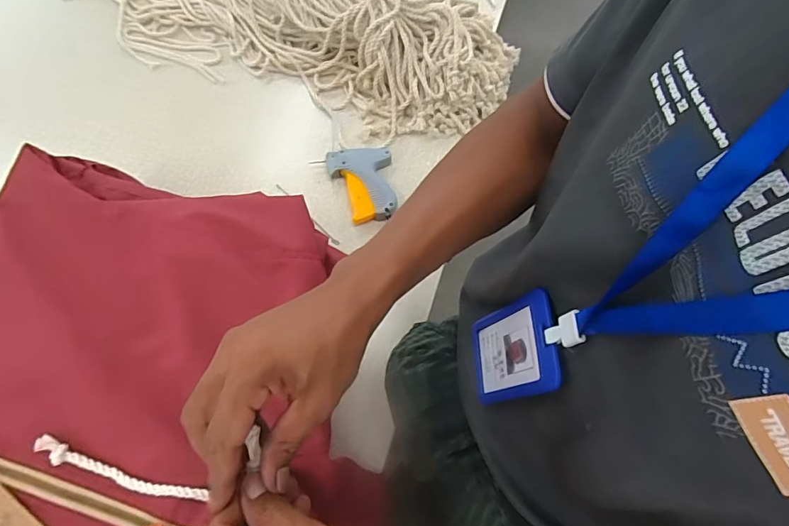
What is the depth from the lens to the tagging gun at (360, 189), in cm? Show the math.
Opposite edges: (353, 148), (363, 224)
Actual size parallel to the image plane ≈ 11.1 cm
Apparent size = √((363 − 353)² + (224 − 148)²) = 77 px
Focal length ≈ 440 px
Distance = focal length × actual size / apparent size = 440 × 11.1 / 77 = 63.4 cm
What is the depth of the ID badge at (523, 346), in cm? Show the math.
Opposite edges: (530, 292), (547, 394)
Actual size parallel to the image plane ≈ 7.9 cm
Apparent size = √((547 − 530)² + (394 − 292)²) = 103 px
Distance = focal length × actual size / apparent size = 440 × 7.9 / 103 = 33.7 cm
